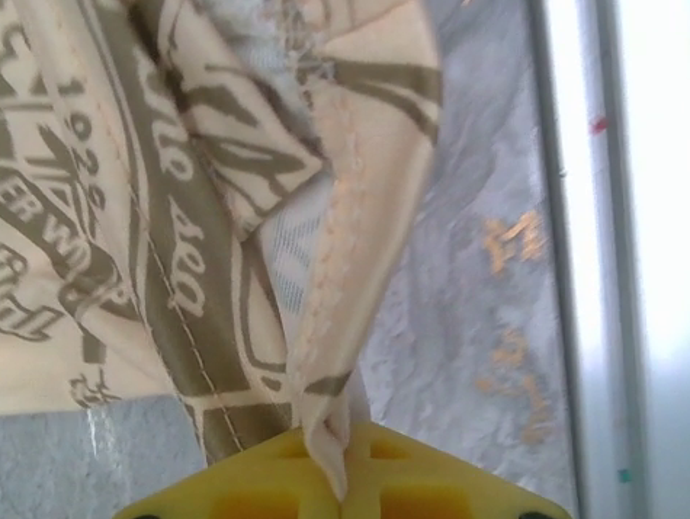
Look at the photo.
- Is the rail near column 641, row 185 further away from the camera than the shirt near column 74, row 111?
- yes
- Is point column 642, row 240 further away from the camera than point column 112, row 90?
- yes
- Is point column 407, row 287 further away from the camera than point column 397, row 518?
- yes
- Is point column 456, row 345 further away from the camera than point column 154, row 153?
- yes
- Measure how far the shirt near column 74, row 111 and the rail near column 641, row 185 are from each other. Answer in a sentence.
- The vector from the shirt near column 74, row 111 to the rail near column 641, row 185 has a length of 14.9 cm.
- Give me the range from the camera to point column 443, row 319. Answer in a sentence.
- Looking through the camera, point column 443, row 319 is about 16.9 cm away.
- Can you measure point column 443, row 319 to point column 112, row 90? Answer in a sentence.
- The 3D distance between point column 443, row 319 and point column 112, row 90 comes to 10.8 cm.
